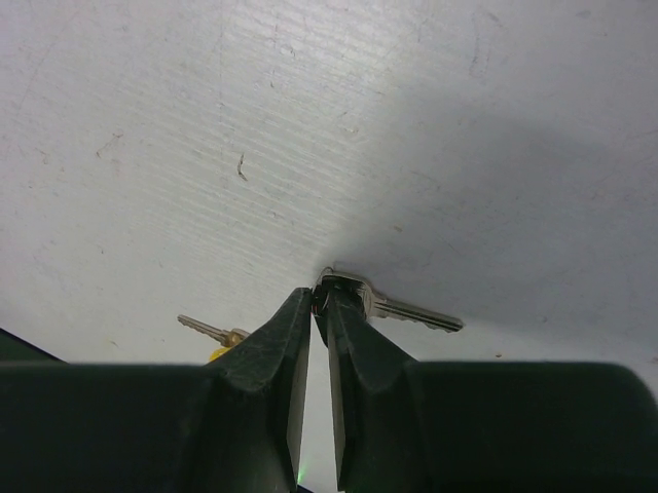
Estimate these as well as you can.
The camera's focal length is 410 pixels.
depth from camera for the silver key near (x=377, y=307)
151 millimetres
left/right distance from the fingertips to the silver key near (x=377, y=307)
right 22 millimetres
